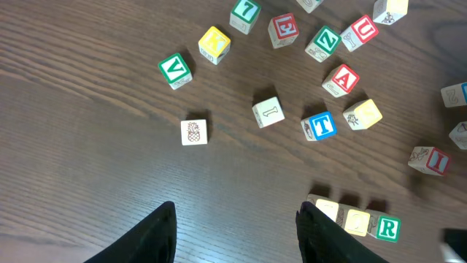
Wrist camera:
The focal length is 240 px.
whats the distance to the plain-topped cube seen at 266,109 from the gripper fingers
I estimate 21.4 cm.
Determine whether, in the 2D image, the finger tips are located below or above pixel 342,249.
In the 2D image, the finger tips are above pixel 342,249.
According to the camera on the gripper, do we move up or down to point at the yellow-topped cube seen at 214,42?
Up in the wrist-cam view.
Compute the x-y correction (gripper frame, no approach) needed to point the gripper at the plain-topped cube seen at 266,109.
Move 4.0 cm right and 3.4 cm down.
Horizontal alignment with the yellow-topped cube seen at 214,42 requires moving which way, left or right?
I'd say left.
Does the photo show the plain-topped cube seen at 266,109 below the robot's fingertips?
No.
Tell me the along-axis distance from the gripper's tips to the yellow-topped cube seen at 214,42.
Still 24.4 cm.
